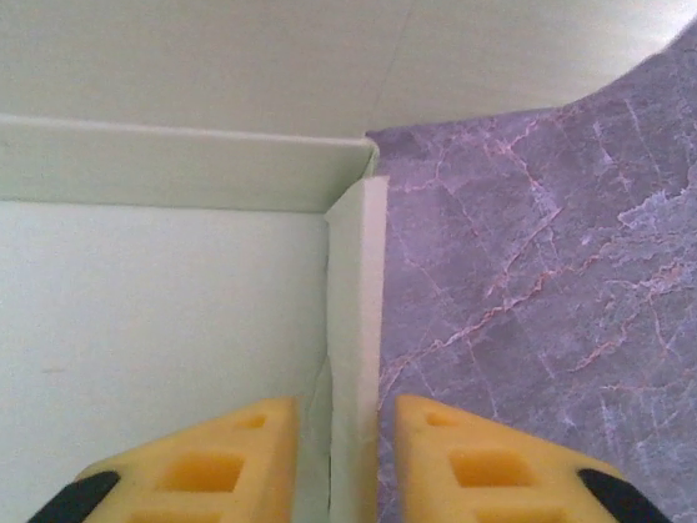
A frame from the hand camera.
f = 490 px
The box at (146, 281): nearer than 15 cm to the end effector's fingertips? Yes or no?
yes

